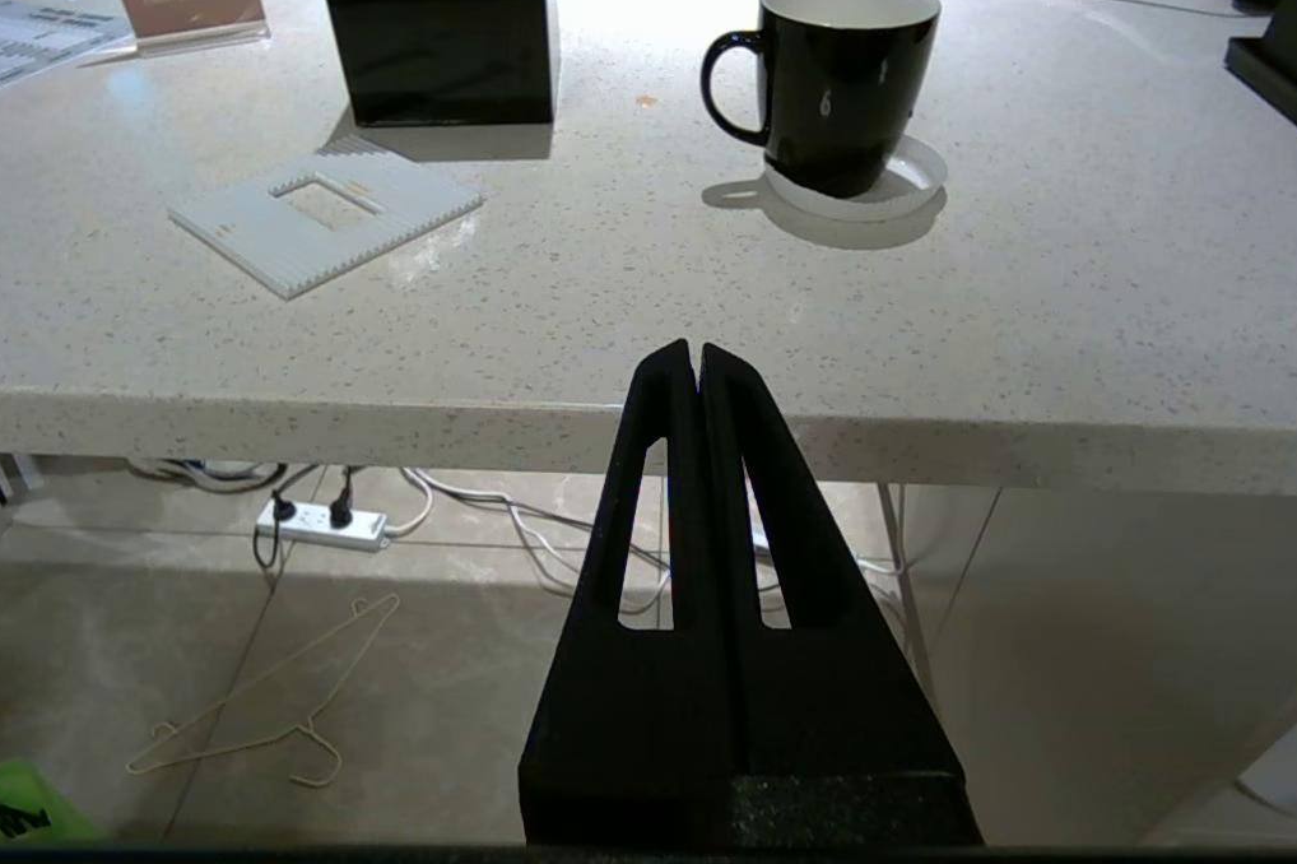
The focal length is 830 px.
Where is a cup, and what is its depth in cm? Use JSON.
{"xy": [841, 40], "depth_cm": 40.4}
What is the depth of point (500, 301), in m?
0.404
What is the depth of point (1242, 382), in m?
0.356
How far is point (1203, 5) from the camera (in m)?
0.719
